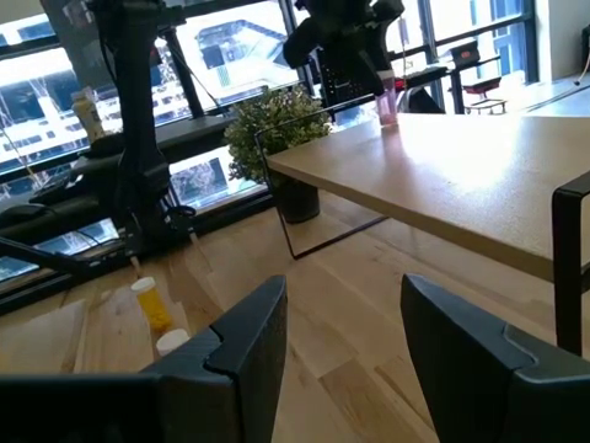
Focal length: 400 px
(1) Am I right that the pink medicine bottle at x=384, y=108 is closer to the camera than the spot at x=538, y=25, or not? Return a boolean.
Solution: true
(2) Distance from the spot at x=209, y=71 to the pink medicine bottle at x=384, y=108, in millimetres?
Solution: 2574
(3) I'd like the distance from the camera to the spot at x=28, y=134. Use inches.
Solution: 96.5
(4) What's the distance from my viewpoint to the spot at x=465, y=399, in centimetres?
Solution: 7.0
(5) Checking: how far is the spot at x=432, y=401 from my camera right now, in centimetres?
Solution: 8.4
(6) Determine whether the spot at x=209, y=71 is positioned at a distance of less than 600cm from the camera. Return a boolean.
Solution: true
